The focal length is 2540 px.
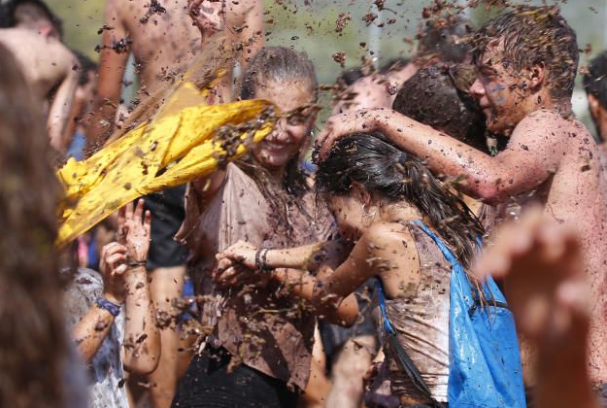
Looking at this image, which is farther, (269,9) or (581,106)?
(581,106)

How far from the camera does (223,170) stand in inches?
375

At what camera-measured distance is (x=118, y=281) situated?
28.1 ft

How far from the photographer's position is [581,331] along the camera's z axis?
3.82m

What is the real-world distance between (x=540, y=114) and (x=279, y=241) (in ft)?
4.98

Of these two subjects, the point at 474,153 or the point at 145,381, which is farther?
the point at 145,381

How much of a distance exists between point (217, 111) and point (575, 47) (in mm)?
1308

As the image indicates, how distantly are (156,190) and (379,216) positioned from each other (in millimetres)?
803

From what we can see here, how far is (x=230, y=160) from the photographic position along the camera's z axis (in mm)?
8536

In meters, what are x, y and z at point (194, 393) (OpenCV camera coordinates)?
(-0.39, 0.68, 9.13)

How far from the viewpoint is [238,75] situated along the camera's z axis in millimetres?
9930

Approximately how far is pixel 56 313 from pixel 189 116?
438 cm

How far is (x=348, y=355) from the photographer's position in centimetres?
1356

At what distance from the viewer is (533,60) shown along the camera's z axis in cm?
858

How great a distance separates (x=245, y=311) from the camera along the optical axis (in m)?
9.30

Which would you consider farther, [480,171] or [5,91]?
[480,171]

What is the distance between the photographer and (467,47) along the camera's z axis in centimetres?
948

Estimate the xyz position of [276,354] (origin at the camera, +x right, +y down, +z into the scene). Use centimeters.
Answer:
(-10, 55, 933)

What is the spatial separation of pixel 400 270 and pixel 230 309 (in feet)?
4.21

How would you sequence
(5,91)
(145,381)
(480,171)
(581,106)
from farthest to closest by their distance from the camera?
(581,106) > (145,381) > (480,171) > (5,91)

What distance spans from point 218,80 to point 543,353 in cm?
525

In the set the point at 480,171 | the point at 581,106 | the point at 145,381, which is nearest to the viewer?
the point at 480,171

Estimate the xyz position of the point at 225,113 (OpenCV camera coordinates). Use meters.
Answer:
(-0.26, -0.30, 8.38)
